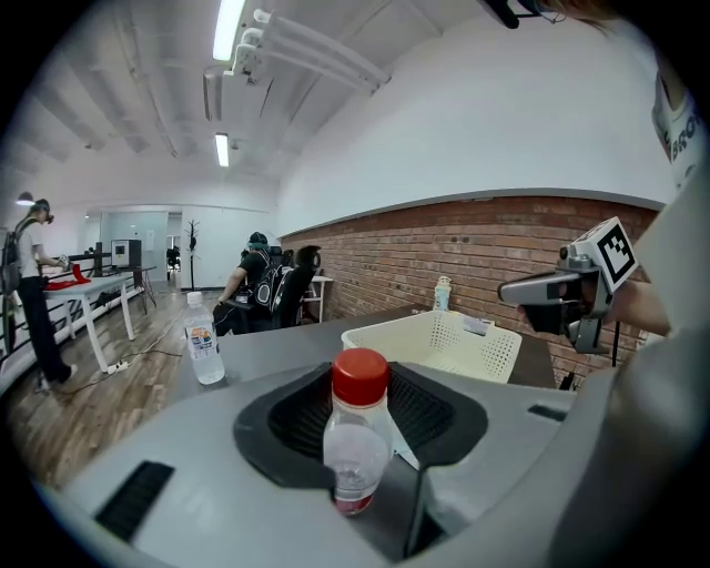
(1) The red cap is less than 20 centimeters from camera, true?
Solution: Yes.
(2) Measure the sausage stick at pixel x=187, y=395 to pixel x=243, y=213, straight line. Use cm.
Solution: Not visible.
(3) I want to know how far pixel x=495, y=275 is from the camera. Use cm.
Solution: 73.6 centimeters.
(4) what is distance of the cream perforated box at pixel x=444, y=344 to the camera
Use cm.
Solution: 46.6 centimeters.
